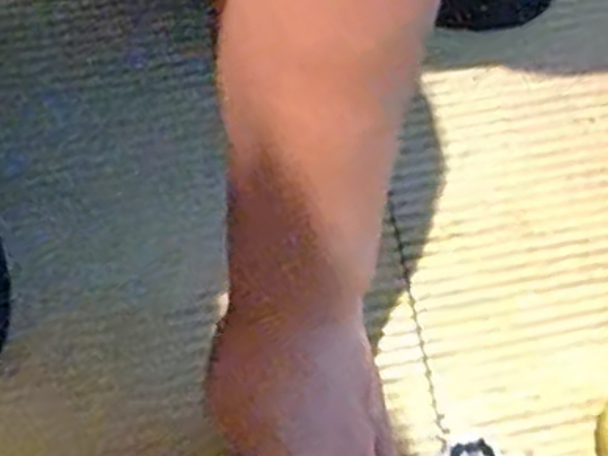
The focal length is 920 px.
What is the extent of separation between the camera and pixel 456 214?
0.545 m

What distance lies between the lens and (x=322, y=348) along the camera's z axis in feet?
1.232

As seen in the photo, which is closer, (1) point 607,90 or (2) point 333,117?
(2) point 333,117

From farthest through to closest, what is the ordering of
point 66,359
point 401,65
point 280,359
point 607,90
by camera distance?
1. point 607,90
2. point 66,359
3. point 280,359
4. point 401,65

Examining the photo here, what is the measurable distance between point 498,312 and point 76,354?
0.238m

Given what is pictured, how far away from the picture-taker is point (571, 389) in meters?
0.492

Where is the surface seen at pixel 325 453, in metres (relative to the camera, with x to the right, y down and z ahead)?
(0.009, 0.099, 0.399)

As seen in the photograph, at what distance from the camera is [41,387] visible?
51.8cm

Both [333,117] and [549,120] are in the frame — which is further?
[549,120]

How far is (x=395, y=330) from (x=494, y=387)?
63 millimetres

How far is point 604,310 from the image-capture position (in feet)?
1.685

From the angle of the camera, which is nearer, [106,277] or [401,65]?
[401,65]

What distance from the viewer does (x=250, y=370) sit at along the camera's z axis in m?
0.392

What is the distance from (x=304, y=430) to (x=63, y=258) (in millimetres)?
206

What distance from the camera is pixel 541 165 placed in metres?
0.560

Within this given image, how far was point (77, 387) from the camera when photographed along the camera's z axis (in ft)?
1.699

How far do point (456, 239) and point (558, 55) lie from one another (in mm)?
169

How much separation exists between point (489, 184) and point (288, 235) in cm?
24.0

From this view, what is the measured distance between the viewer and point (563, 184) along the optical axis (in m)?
0.552

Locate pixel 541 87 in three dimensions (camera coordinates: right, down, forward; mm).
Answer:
(150, -89, 581)

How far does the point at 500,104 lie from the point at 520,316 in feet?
0.466

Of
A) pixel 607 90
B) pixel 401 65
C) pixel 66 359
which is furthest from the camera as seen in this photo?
pixel 607 90

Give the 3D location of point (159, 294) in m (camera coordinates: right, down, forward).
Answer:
(-0.080, 0.038, 0.527)
